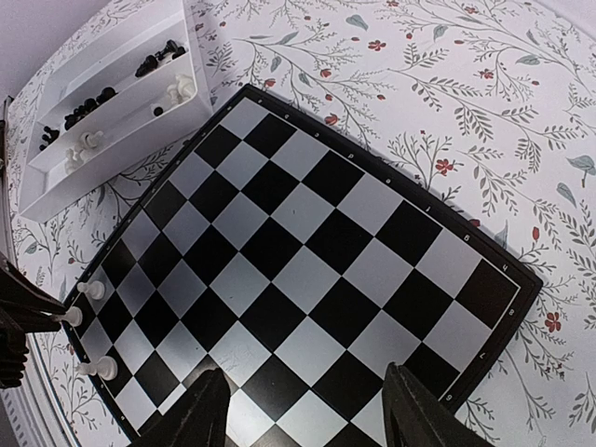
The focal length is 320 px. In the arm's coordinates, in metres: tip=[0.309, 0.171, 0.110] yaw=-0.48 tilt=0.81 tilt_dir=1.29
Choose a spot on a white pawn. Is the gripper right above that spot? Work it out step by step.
White pawn: at (104, 368)
Going straight down, the gripper lands at: (334, 360)
Error right in the image ≈ -0.171 m
Error up in the image ≈ -0.019 m
Image right, in the arm's axes = (cos(yaw), sin(yaw)) = (cos(-0.48), sin(-0.48)) = (0.887, -0.462)
Image up, in the arm's axes = (-sin(yaw), cos(yaw)) = (0.462, 0.887)
Move = error right · image right + error up · image up = -0.171 · (0.887, -0.462) + (-0.019) · (0.462, 0.887) = (-0.160, 0.062) m
New position = tip + move = (0.309, 0.171) + (-0.160, 0.062) = (0.149, 0.233) m
Length of the move = √((-0.160)² + 0.062²) = 0.172 m
Lined up (within 0.02 m)? 0.172 ≥ 0.02, so no
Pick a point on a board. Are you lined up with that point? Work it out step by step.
Board: at (280, 260)
Going straight down, the gripper lands at: (334, 360)
Error right in the image ≈ -0.032 m
Error up in the image ≈ 0.063 m
Image right, in the arm's axes = (cos(yaw), sin(yaw)) = (cos(-0.48), sin(-0.48)) = (0.887, -0.462)
Image up, in the arm's axes = (-sin(yaw), cos(yaw)) = (0.462, 0.887)
Move = error right · image right + error up · image up = -0.032 · (0.887, -0.462) + 0.063 · (0.462, 0.887) = (0.001, 0.071) m
New position = tip + move = (0.309, 0.171) + (0.001, 0.071) = (0.310, 0.242) m
Length of the move = √(0.001² + 0.071²) = 0.071 m
Lined up (within 0.02 m)? 0.071 ≥ 0.02, so no
